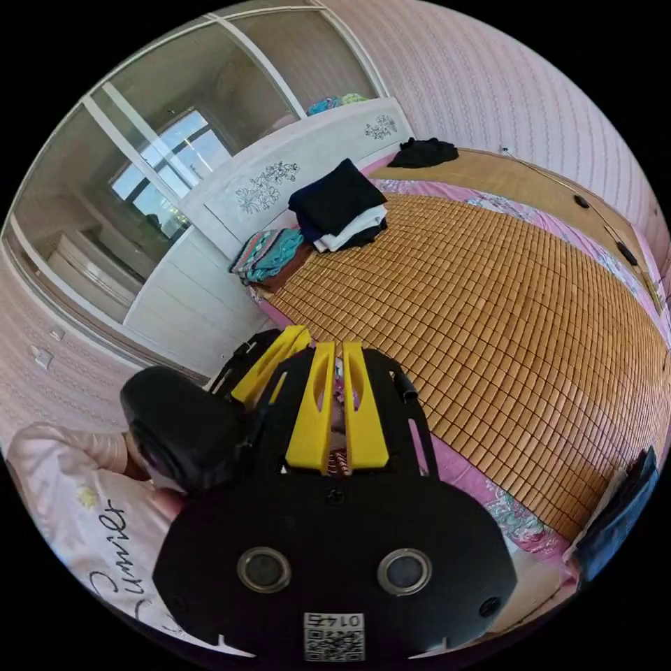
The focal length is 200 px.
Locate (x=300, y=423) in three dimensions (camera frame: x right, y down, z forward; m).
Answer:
(-0.014, 0.032, 0.070)

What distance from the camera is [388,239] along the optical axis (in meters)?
0.714

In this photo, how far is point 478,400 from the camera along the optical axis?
14.61 inches

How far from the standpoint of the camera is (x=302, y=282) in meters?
0.797

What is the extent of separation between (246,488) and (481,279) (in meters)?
0.689

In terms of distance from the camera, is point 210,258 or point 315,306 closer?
point 315,306

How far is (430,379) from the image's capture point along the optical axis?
441 mm

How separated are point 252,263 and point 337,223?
41.2 cm

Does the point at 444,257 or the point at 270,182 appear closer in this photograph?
the point at 444,257

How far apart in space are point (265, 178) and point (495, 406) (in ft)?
4.745

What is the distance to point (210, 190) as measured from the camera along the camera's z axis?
0.740 meters

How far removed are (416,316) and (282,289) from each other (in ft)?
1.905

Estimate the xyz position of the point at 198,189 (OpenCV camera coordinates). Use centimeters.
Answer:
(-74.7, -81.8, 69.8)

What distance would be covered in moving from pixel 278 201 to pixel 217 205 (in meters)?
0.369

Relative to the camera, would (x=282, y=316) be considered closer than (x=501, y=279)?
No

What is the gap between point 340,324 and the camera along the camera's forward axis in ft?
2.033

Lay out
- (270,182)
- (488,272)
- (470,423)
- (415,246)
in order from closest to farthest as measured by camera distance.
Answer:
1. (470,423)
2. (488,272)
3. (415,246)
4. (270,182)

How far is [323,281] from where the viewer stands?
2.446ft

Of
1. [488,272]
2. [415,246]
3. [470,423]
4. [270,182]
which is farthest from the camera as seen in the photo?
[270,182]

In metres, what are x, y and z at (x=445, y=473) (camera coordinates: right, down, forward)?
(0.246, 0.298, 0.340)

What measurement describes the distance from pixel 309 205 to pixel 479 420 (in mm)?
888

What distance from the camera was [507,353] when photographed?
1.246 feet

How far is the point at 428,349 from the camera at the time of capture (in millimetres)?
475
